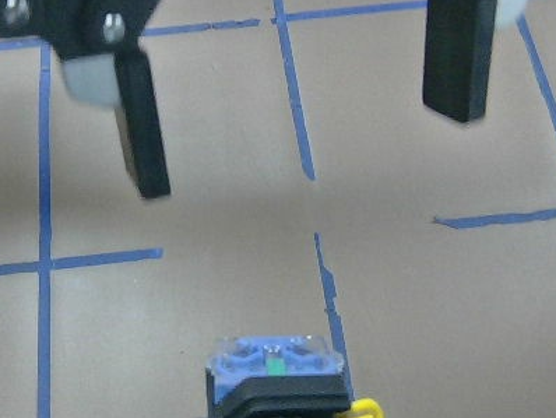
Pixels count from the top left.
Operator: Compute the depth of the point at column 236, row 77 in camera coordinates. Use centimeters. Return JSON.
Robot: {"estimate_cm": 63.0}
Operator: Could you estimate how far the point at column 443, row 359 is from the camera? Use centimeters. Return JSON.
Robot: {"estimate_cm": 52.2}
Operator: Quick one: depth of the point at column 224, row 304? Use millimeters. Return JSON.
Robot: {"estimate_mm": 536}
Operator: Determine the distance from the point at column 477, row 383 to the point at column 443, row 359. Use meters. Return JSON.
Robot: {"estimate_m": 0.030}
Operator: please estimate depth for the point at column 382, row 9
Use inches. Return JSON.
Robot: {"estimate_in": 26.3}
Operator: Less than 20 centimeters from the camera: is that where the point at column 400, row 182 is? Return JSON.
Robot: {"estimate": false}
